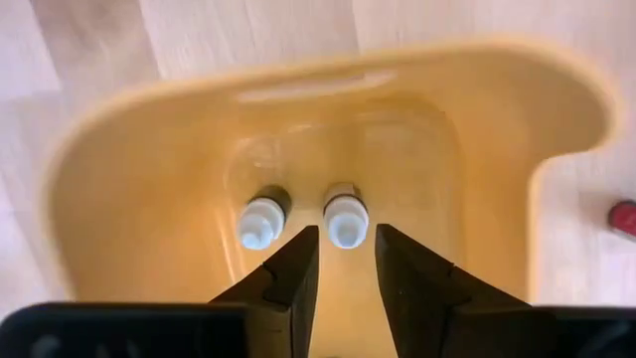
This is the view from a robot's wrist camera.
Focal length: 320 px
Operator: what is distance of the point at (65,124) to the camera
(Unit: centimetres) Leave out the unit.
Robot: 15.4
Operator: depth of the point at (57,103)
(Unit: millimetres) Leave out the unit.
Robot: 152
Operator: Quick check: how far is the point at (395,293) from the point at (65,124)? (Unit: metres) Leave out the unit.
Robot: 0.169
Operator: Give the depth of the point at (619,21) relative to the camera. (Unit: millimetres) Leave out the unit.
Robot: 142
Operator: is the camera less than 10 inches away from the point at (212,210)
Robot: Yes.
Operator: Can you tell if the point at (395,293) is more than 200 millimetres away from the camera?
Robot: No.
